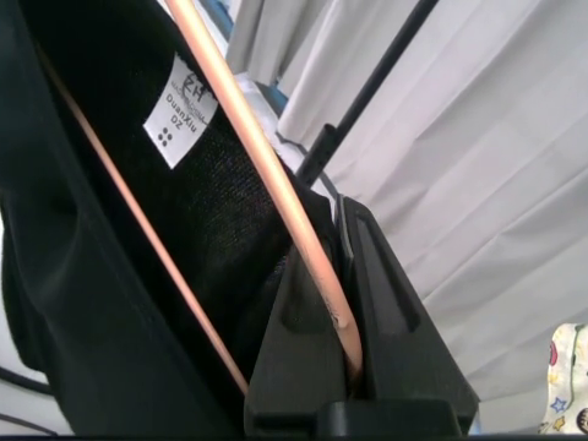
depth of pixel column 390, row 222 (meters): 1.51
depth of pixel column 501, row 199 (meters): 1.20
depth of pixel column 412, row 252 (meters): 1.49
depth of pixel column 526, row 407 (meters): 1.20
